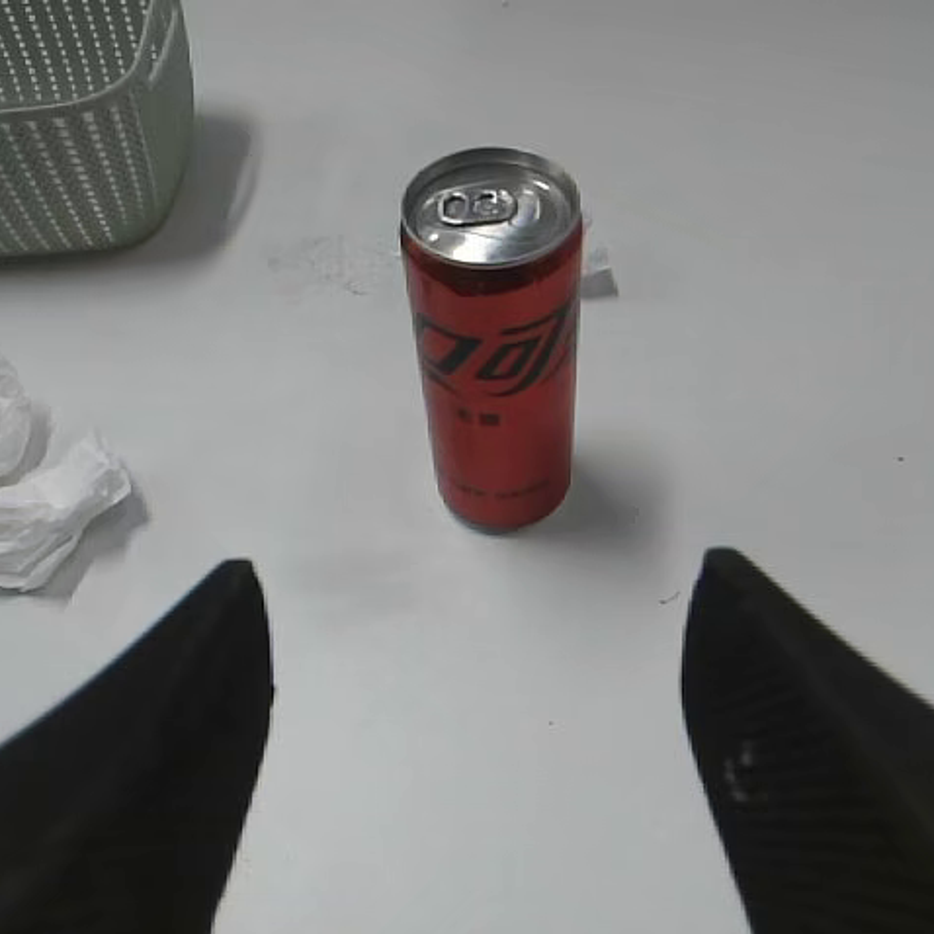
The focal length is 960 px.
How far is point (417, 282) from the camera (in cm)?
29.0
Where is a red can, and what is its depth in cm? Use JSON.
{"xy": [493, 215], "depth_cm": 28.1}
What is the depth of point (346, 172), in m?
0.53
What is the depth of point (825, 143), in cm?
52.9
